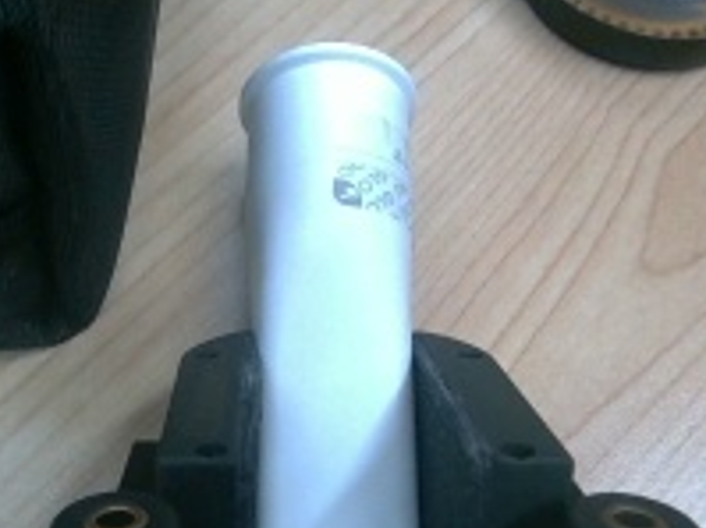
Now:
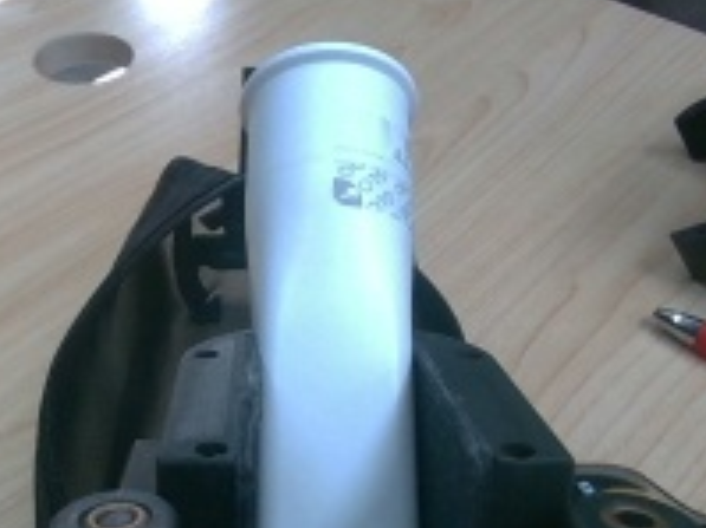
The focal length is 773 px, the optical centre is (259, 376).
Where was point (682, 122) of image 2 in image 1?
out of view
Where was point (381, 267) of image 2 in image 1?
moved
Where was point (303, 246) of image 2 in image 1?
moved
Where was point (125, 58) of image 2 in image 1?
out of view
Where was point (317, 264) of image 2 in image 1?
moved
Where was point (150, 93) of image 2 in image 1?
out of view
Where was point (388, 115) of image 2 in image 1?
moved
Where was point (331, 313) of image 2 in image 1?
moved
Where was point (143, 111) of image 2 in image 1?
out of view
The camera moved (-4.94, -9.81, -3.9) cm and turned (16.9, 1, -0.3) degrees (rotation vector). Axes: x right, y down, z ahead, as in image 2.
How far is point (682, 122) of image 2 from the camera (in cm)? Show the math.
Same point in image 1: out of view, so can't triangulate
Depth ≈ 32.6 cm
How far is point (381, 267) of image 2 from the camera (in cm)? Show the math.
Same point in image 1: it moved, so can't triangulate
Depth ≈ 10.5 cm
